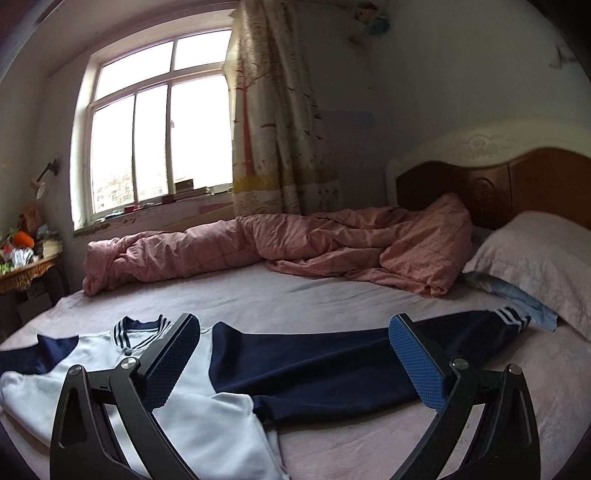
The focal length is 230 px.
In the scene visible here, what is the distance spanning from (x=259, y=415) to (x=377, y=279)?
1.605 feet

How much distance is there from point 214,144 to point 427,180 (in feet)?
4.254

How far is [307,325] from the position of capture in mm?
457

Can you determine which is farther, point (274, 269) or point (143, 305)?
point (274, 269)

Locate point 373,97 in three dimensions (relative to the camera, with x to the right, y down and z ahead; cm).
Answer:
(54.8, -106.2, 126.0)

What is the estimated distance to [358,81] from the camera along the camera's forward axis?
4.013 feet

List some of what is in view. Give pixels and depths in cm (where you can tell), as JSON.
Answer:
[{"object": "bed", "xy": [332, 295], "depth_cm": 58.0}, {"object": "blue cloth", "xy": [517, 295]}, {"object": "pillow", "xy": [547, 266]}]

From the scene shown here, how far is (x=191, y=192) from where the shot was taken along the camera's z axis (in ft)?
3.835

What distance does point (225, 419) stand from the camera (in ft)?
0.704

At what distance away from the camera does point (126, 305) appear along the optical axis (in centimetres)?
61.3

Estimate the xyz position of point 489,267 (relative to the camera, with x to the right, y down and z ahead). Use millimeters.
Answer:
(454, 43, 385)

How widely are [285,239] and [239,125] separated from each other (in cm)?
69.1

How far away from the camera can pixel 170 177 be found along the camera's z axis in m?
1.258

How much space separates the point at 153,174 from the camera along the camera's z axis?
1234mm

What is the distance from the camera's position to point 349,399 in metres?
0.240

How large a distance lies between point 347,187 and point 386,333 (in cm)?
112.1

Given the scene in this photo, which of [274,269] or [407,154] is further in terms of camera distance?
[407,154]

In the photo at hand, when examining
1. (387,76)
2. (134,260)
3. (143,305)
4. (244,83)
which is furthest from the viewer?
(387,76)
